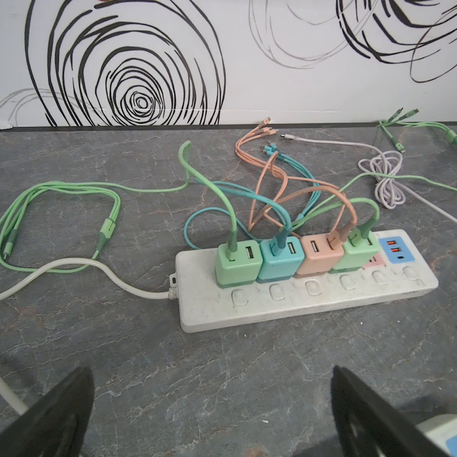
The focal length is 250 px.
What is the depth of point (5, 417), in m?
0.218
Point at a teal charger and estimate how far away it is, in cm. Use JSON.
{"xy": [279, 267], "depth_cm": 24.7}
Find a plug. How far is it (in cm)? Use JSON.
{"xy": [238, 264], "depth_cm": 23.2}
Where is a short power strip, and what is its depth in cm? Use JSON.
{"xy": [213, 307], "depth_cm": 25.5}
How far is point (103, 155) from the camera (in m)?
0.401
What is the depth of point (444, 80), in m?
0.512
